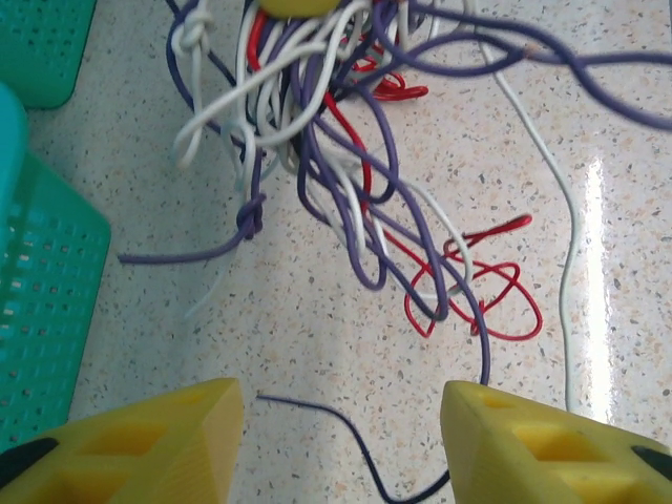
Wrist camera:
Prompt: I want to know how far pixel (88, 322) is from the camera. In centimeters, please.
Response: About 24.9 centimetres from the camera.

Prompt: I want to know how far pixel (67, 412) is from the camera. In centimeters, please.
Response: About 24.0 centimetres from the camera.

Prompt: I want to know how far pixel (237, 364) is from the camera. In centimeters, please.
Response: About 23.1 centimetres from the camera.

